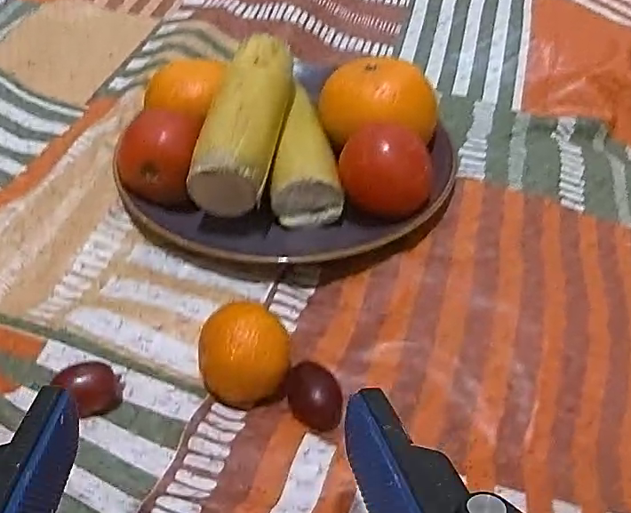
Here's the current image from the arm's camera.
1. How far away does point x=121, y=242 sit from the point where this was shot?
It's about 26.6 cm away.
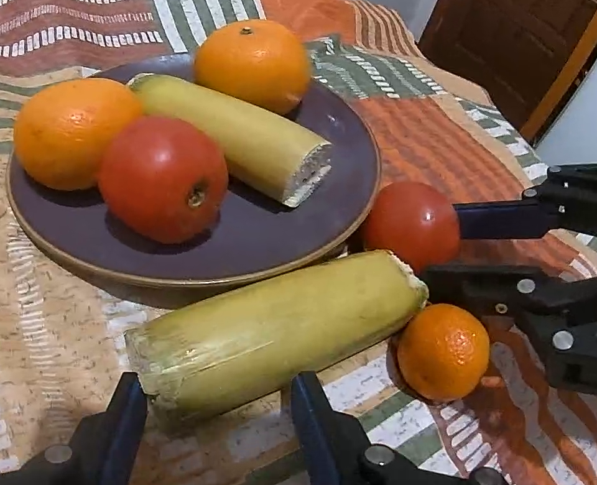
2. How far away does point x=173, y=138 sit from the point where this was shot?
It's about 12.8 cm away.
